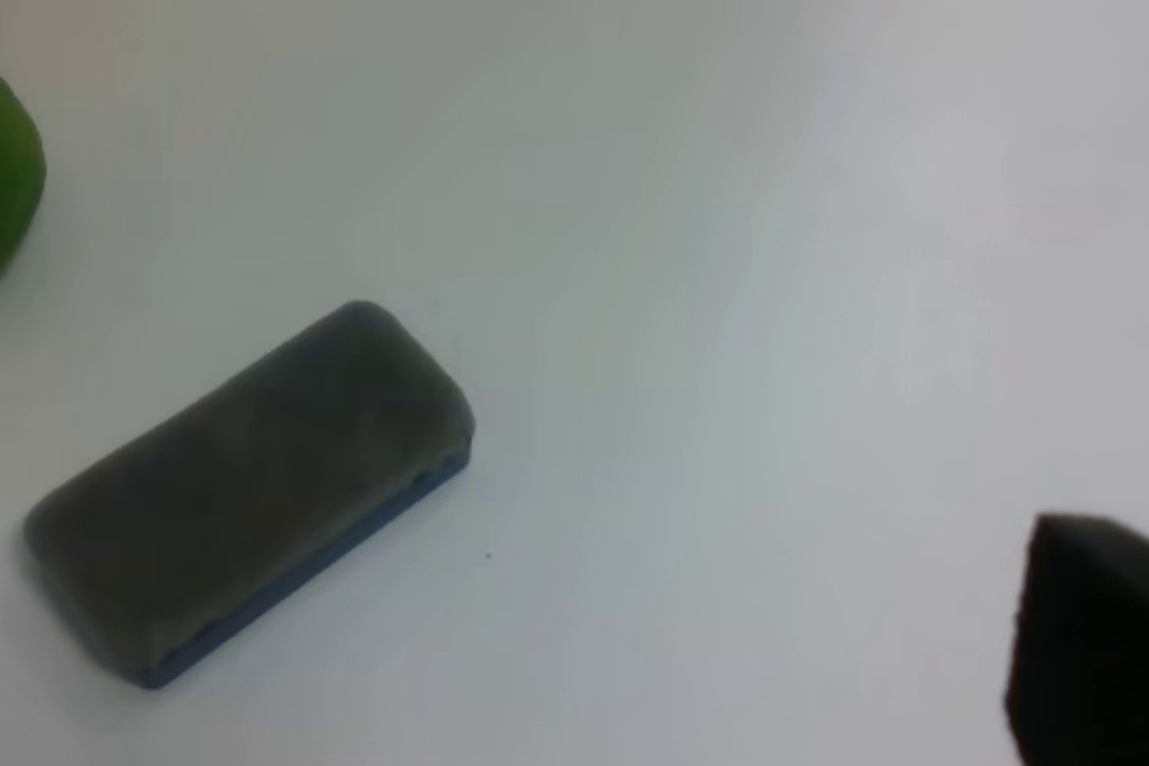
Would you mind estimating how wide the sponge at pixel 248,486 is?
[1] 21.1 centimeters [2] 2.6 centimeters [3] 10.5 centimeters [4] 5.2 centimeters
[4]
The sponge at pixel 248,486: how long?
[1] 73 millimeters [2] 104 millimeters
[2]
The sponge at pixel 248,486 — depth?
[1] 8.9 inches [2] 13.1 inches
[2]
